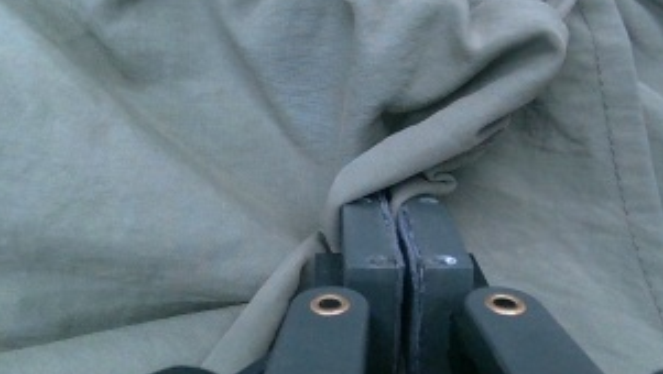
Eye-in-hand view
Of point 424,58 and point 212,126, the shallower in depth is point 424,58.
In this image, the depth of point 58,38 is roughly 0.144m.
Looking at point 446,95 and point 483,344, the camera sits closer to point 483,344.
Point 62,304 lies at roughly 0.111m from the camera.
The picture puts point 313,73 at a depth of 0.131m.
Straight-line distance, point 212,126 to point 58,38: 0.055m.
